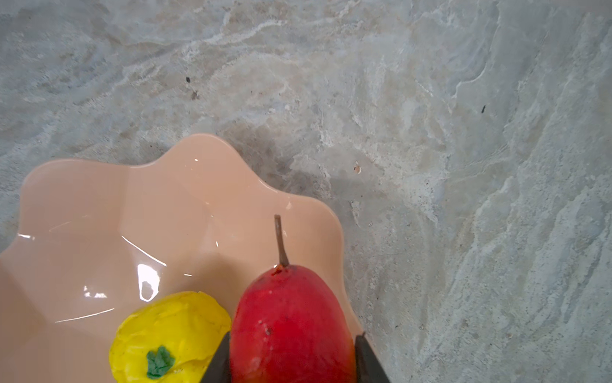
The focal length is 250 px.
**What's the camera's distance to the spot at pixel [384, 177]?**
251 mm.

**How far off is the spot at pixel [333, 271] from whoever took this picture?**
169 mm.

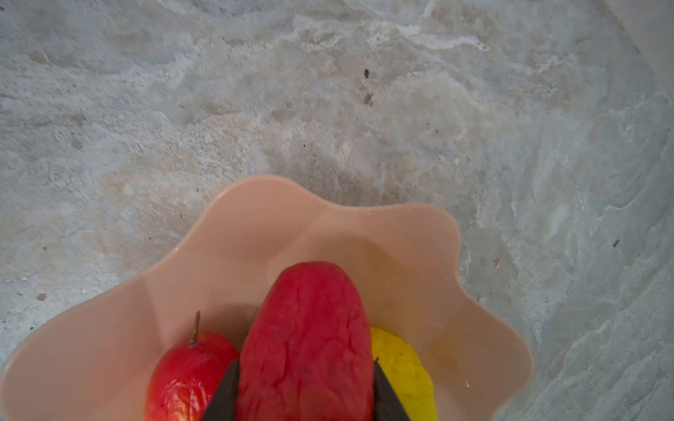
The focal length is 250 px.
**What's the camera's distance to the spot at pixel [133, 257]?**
143 mm.

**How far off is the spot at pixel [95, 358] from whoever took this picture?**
97 mm.

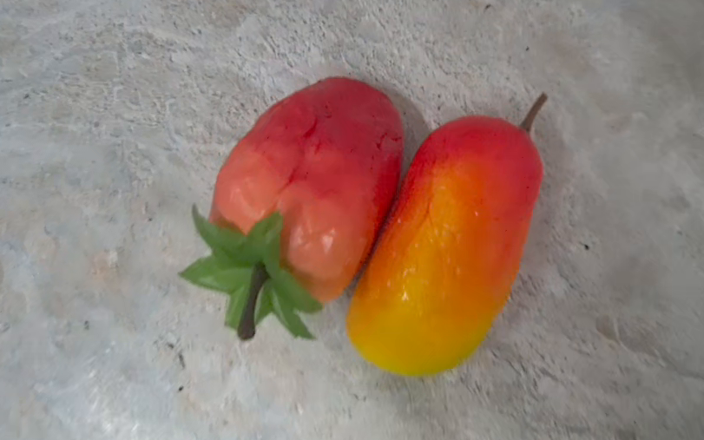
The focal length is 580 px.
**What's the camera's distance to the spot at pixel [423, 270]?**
176 mm.

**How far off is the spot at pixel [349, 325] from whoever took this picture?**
193 mm.

